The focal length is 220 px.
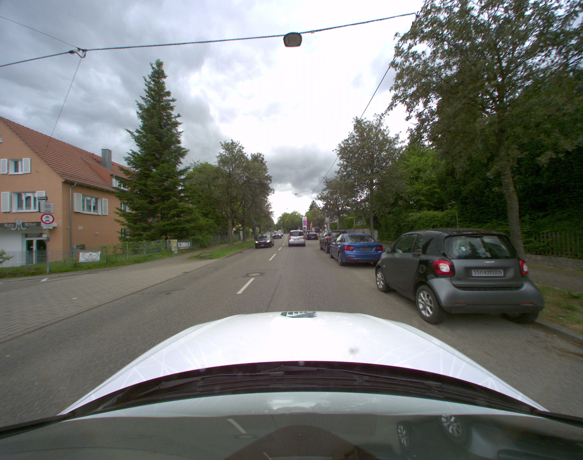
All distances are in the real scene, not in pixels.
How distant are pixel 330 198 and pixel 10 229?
27.2 metres

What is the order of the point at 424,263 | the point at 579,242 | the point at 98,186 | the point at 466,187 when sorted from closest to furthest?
the point at 424,263
the point at 579,242
the point at 466,187
the point at 98,186

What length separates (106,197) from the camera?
21979 millimetres

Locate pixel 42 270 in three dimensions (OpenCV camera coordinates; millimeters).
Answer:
(-13716, 2239, 11811)

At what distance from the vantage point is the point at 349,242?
29.6ft

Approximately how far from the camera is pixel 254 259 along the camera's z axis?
1227cm

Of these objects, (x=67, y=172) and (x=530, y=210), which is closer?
(x=530, y=210)

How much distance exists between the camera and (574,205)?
21.1ft

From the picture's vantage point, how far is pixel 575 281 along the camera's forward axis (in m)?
5.32

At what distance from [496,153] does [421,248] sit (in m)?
3.47

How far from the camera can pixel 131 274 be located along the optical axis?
9536 mm

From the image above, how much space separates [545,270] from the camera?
21.4ft

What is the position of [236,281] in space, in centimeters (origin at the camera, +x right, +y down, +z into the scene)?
(-189, 167, 702)

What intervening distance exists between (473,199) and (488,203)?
51 cm

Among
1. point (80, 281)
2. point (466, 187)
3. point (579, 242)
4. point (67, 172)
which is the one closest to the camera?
point (579, 242)

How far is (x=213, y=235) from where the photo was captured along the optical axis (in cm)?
2724

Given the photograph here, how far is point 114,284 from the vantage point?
24.6 ft

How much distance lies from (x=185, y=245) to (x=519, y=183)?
20271 millimetres

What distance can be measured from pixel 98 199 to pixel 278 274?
23.6 meters

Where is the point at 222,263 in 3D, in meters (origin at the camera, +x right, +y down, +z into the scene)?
(-3.91, 1.83, 11.72)

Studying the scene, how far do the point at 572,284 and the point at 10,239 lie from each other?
32.2 meters

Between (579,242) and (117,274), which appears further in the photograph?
(117,274)

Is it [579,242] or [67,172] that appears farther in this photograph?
[67,172]
